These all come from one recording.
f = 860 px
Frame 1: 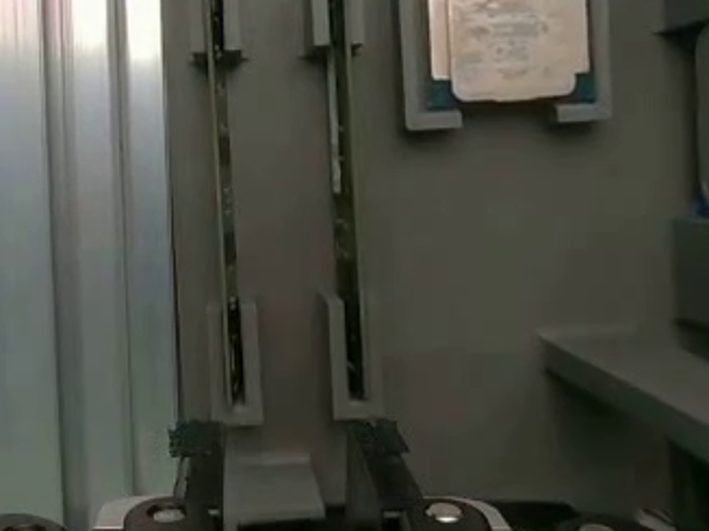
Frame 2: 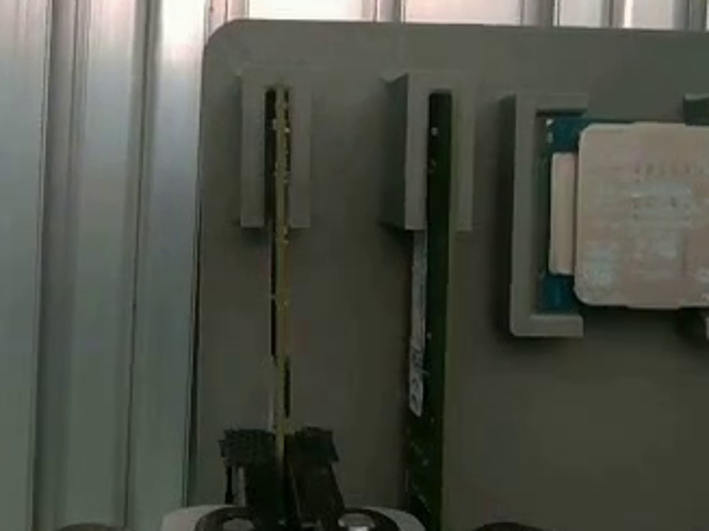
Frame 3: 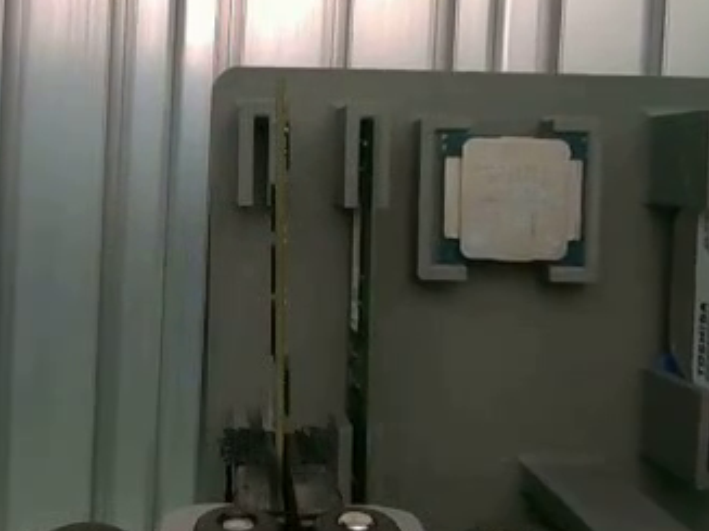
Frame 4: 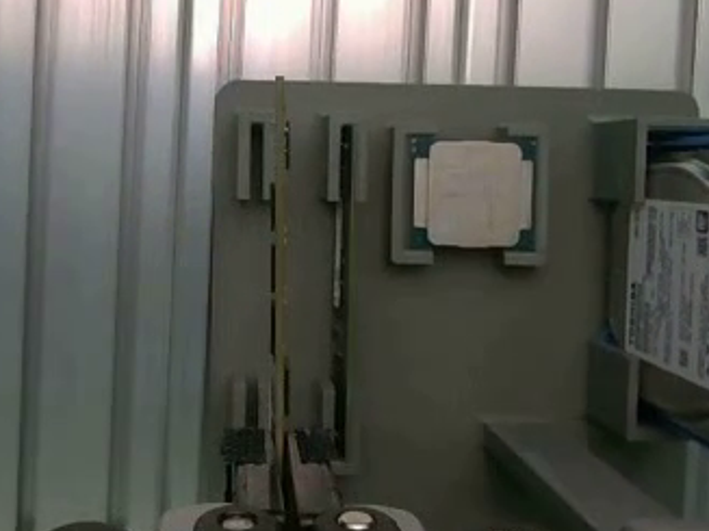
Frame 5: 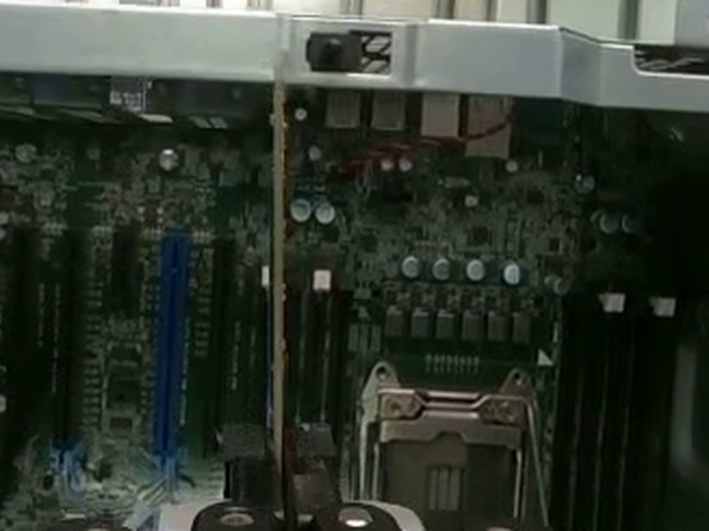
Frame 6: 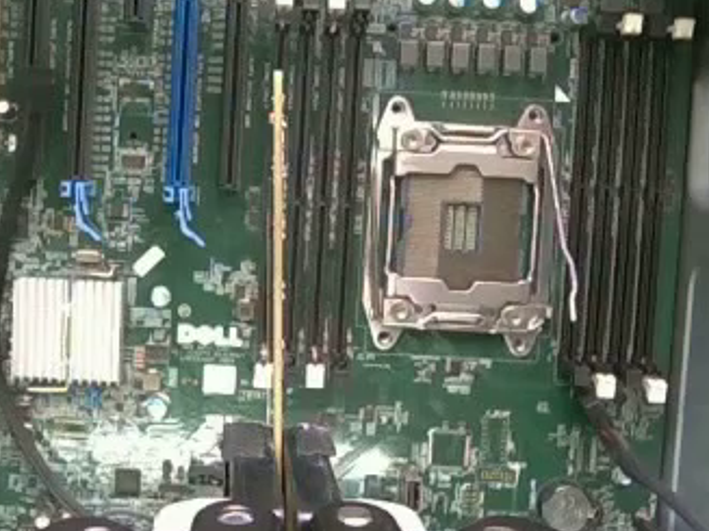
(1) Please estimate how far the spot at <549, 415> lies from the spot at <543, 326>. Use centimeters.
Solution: 3.8
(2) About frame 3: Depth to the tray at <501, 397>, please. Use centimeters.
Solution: 32.8
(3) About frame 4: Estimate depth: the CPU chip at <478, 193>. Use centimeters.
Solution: 35.7
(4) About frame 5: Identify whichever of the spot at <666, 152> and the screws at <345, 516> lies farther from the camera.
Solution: spot at <666, 152>
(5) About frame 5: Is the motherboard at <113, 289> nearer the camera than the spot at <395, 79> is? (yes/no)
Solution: no
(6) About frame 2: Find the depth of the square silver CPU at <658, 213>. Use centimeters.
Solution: 20.9
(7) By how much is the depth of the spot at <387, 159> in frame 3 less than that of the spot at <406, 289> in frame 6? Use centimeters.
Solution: 6.3
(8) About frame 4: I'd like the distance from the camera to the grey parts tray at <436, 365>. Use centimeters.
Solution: 37.5
